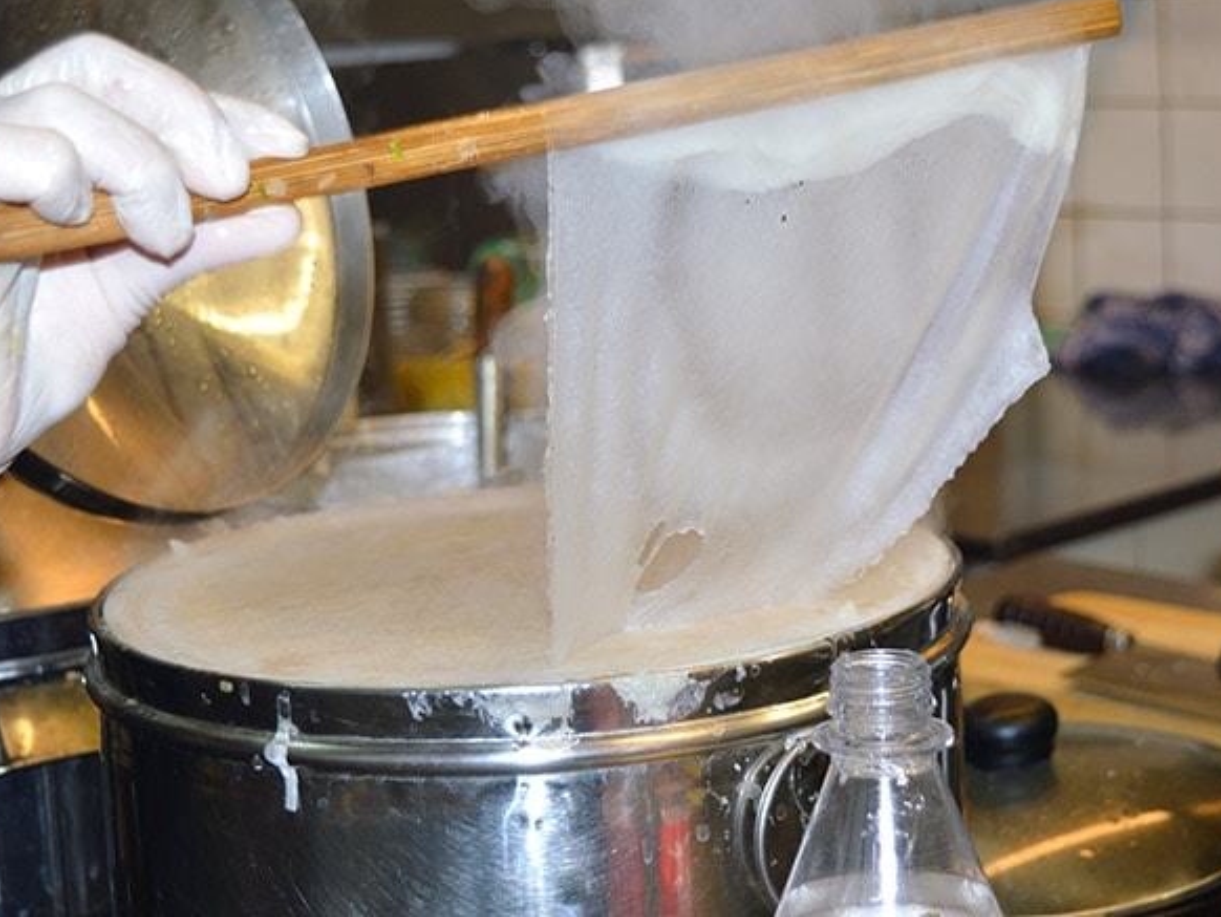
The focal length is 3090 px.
please estimate depth for the point at (768, 198)
A rough figure will do. Write numbers in words.
One hundred twenty-five centimetres.
please estimate depth for the cloth stretched over steamer at (789, 336)
A rough figure will do. Write numbers in words.
One hundred twenty-seven centimetres.
please estimate depth for the point at (890, 504)
A rough figure will do. Write numbers in words.
One hundred twenty-nine centimetres.
